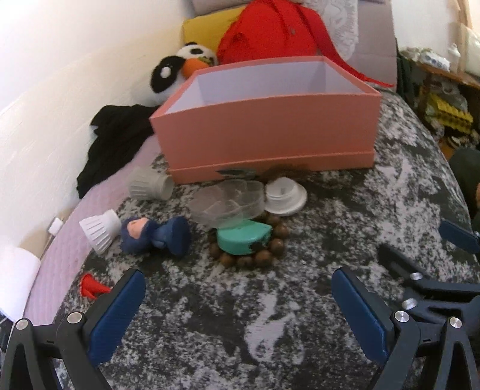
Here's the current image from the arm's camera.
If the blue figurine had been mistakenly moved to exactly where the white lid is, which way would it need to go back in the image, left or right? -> Left
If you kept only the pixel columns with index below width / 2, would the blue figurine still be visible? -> Yes
